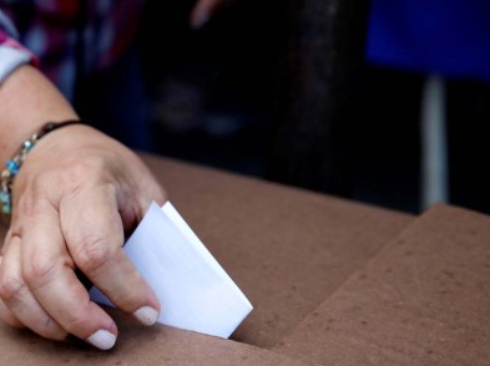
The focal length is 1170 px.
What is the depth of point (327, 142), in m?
0.683
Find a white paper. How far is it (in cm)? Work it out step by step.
Location: (183, 275)
Endpoints: (139, 224), (232, 331)
Span in the image = √((232 − 139)² + (331 − 224)²) = 142 px
Physical span ≈ 6.4 cm
Distance = focal length × physical span / span in the image = 1170 × 6.4 / 142 = 52.7 cm
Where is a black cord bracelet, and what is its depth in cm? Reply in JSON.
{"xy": [18, 162], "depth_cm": 60.0}
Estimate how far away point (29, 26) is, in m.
0.738
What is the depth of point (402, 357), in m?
0.501
